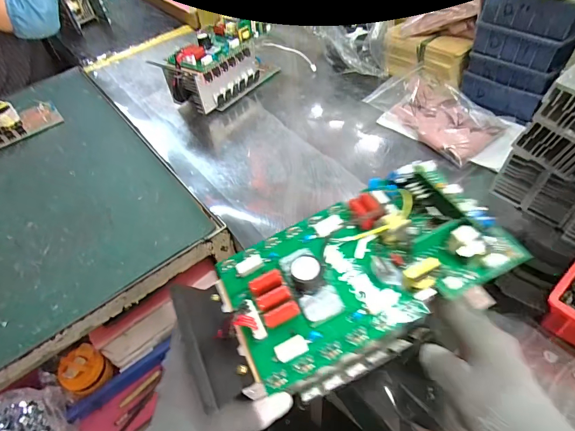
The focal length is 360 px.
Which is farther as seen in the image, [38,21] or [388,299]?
[38,21]

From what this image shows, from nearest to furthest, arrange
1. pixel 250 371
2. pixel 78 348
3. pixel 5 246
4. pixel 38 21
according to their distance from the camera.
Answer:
pixel 250 371 < pixel 5 246 < pixel 78 348 < pixel 38 21

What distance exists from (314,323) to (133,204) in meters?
0.424

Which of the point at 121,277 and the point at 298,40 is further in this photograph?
the point at 298,40

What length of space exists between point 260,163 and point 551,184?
0.423m

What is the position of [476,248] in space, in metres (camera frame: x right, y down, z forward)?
(0.142, 0.025, 0.276)

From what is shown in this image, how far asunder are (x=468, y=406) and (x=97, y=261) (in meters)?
0.492

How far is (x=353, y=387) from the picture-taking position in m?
0.401

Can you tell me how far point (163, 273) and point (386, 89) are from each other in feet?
1.688

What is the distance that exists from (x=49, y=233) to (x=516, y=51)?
805mm

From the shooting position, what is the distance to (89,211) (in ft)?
1.914

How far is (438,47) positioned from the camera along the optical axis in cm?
66.0

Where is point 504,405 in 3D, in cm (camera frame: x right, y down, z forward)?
(14.6, 12.8, 24.7)

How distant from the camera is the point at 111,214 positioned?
578 millimetres

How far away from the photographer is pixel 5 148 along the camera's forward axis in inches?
27.78

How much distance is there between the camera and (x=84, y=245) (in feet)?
1.748

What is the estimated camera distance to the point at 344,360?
13.36 inches

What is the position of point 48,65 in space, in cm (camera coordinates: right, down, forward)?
(-72.6, -45.4, 104.1)

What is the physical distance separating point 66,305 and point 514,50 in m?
0.780

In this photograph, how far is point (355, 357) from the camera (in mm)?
342

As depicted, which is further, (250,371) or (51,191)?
(51,191)

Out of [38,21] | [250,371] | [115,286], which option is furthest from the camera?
[38,21]

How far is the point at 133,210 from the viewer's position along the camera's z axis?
0.575m
